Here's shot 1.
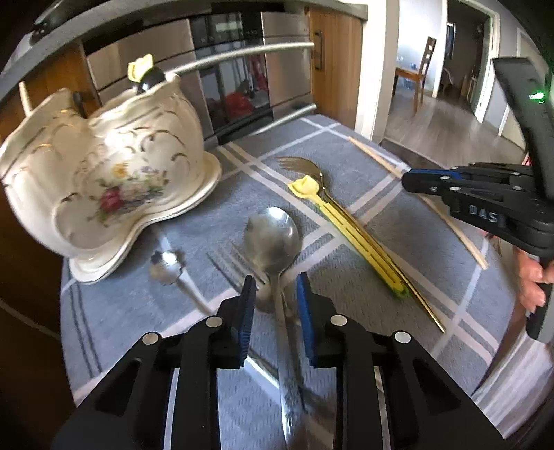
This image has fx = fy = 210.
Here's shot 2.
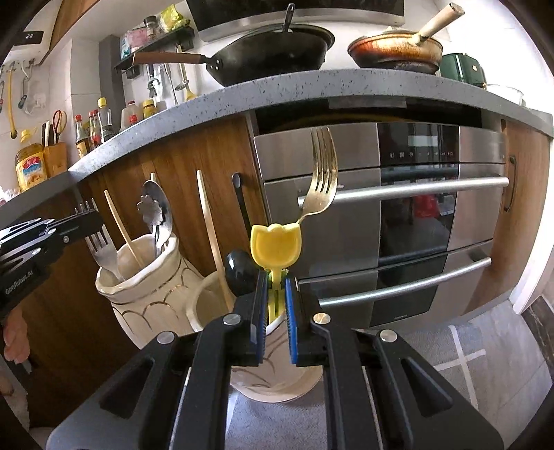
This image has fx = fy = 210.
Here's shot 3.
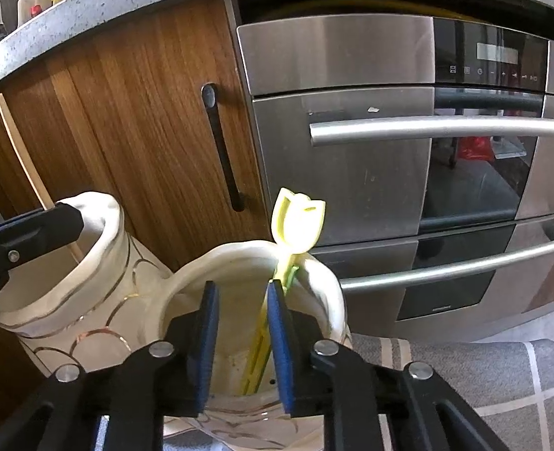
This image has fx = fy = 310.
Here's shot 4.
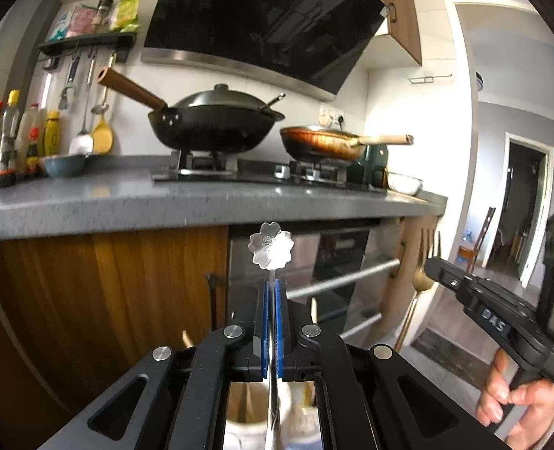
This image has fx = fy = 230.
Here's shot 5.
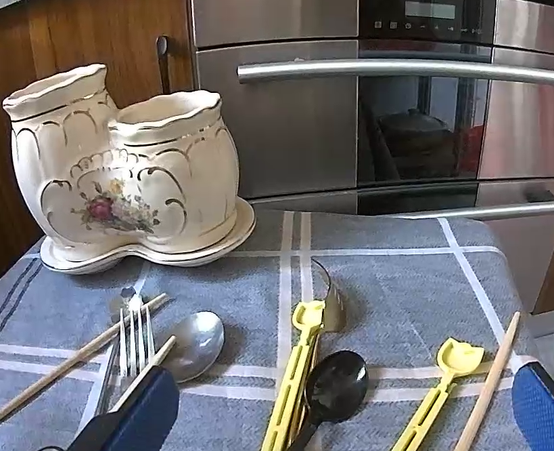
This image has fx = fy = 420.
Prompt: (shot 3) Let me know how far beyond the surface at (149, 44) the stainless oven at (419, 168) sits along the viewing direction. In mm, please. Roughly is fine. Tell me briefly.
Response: My estimate is 95 mm.

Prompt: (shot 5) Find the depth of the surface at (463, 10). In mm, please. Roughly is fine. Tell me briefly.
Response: About 453 mm from the camera.

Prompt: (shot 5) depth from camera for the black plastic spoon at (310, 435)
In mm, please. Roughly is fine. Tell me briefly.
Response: Somewhere near 175 mm.

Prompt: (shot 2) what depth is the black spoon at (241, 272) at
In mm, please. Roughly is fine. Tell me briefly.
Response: It's 155 mm away.

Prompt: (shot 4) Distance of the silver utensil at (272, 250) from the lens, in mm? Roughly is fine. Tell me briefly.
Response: Somewhere near 126 mm.

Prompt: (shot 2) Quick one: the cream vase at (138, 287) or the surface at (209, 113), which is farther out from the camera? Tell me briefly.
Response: The surface at (209, 113), by depth.

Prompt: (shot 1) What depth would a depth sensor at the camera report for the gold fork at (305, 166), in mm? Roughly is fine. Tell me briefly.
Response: Roughly 200 mm from the viewpoint.

